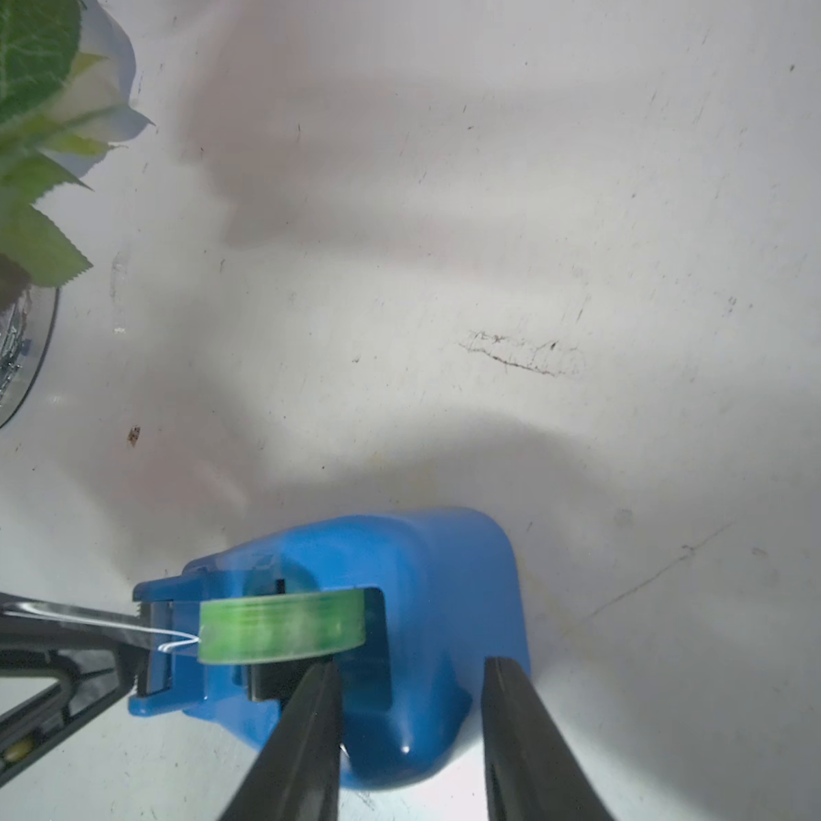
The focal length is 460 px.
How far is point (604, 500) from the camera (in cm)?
12.0
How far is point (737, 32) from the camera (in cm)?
12.5
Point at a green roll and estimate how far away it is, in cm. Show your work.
Position in the image: (290, 625)
Endpoints: (199, 634), (364, 621)
Size in the image = √((364 - 199)² + (634 - 621)²) = 166 px
Real size ≈ 3.3 cm
Distance = focal length · real size / size in the image = 460 · 3.3 / 166 = 9.1 cm
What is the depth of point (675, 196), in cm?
12.5
